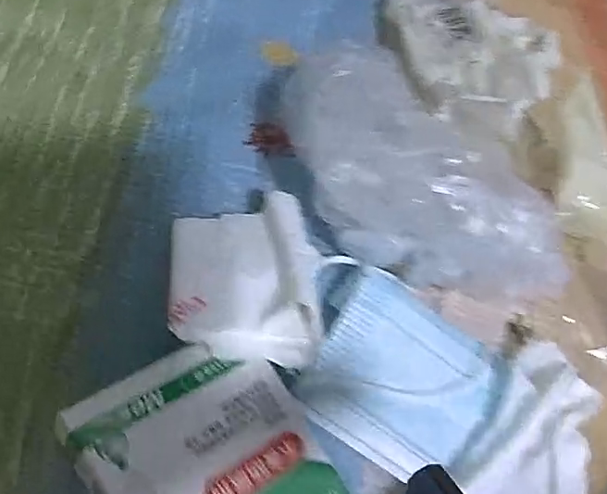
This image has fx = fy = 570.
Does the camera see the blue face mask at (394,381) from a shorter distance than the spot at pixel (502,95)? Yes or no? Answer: yes
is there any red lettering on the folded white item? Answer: yes, there's some red print on it
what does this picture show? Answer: a blurry close-up of discarded items like a face mask, a printed box, clear plastic and crumpled white bits on a multicolored surface.
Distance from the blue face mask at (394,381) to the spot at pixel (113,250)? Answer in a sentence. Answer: The blue face mask at (394,381) lies at a distance from the spot at pixel (113,250) of about 119 millimetres.
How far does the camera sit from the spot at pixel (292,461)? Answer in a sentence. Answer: The distance from the camera to the spot at pixel (292,461) is 174 millimetres.
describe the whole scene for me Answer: a bunch of litter is spread over a colorful surface with green, blue and orange-tan areas. there's a light blue face mask near a white and green box with a red label, plus a folded white paper-like item and some crumpled clear plastic. more crumpled white material sits at the top right and bottom right.
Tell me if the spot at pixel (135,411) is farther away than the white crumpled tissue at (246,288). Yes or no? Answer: no
